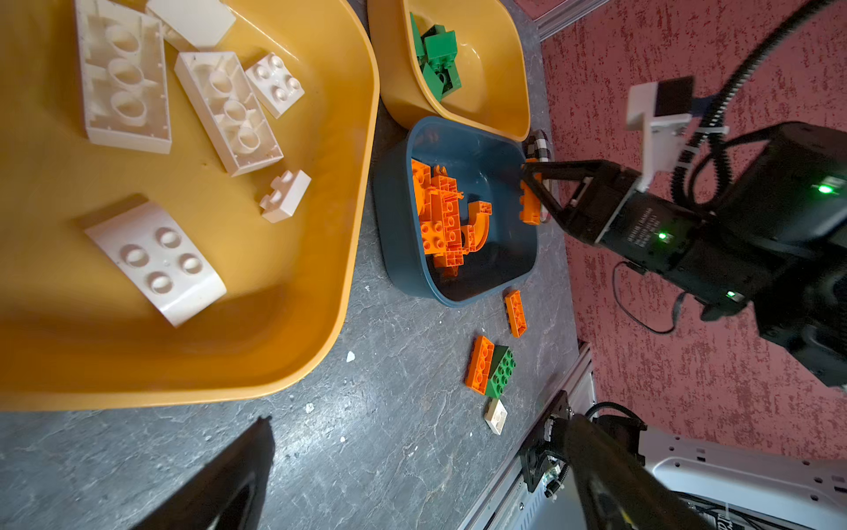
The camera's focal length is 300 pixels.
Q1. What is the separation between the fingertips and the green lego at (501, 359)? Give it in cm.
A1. About 34.4 cm

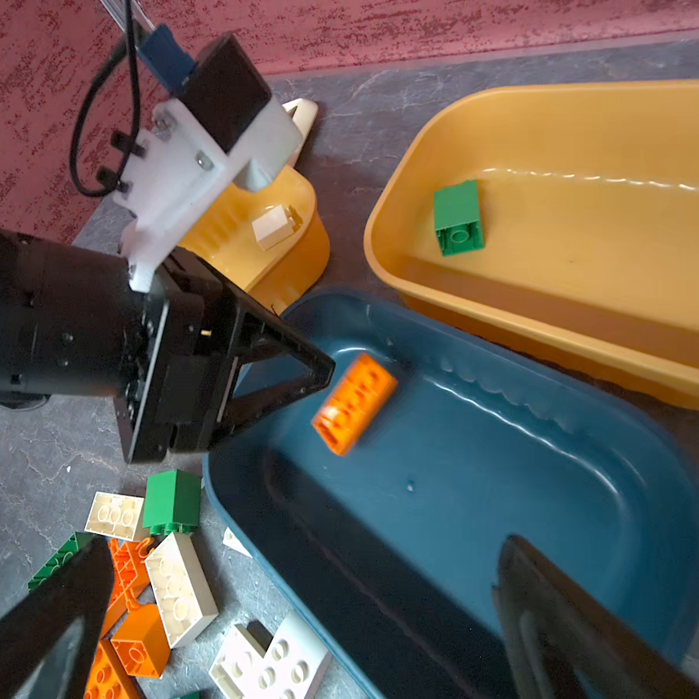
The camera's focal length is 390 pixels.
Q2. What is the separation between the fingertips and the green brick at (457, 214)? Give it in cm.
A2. About 26.9 cm

